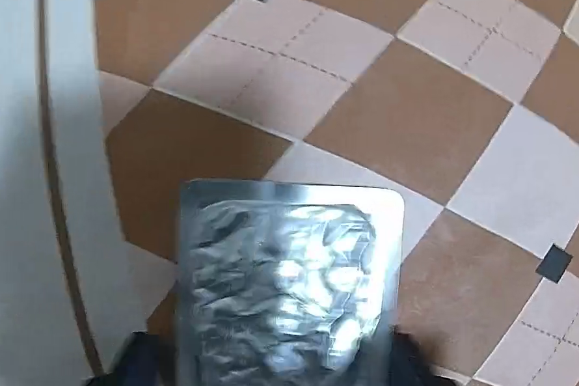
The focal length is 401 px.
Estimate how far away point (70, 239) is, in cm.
11.3
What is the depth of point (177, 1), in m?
0.11
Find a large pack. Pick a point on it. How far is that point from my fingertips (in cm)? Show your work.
Where the fingertips would meet: at (274, 345), depth ≈ 12.9 cm
Large pack: at (284, 347), depth ≈ 10.9 cm
Forward = object depth - fingertip depth = 10.9 - 12.9 = -2.0 cm
Right of the fingertips ≈ 0.2 cm
Down from the fingertips ≈ -0.5 cm
Total distance = √(forward² + right² + down²) = √((-2.0)² + 0.2² + (-0.5)²) = 2.1 cm
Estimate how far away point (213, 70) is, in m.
0.11
